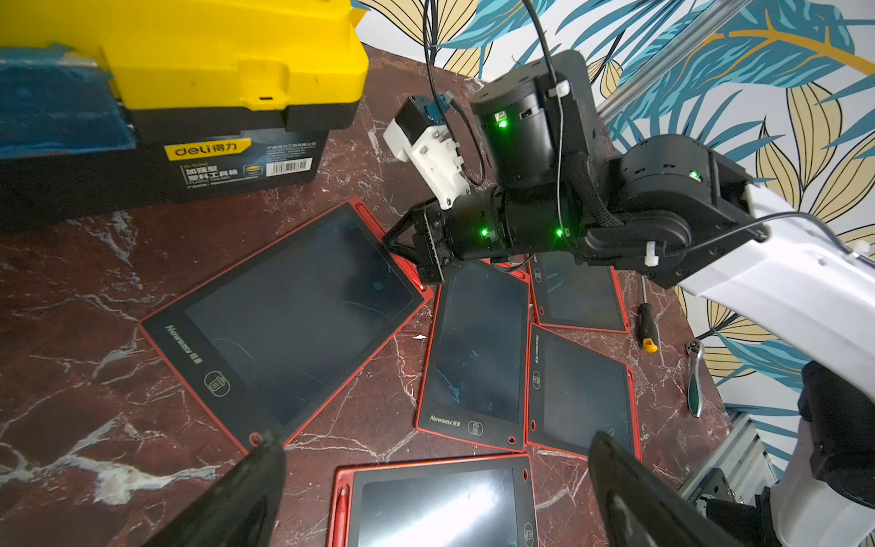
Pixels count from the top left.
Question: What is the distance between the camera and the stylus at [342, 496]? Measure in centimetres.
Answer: It's roughly 26.0 cm from the lens.

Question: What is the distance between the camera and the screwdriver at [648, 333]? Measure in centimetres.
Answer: It's roughly 54.0 cm from the lens.

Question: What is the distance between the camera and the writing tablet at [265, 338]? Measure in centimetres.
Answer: It's roughly 27.0 cm from the lens.

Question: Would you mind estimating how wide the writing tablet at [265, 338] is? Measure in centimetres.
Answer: About 14.3 cm.

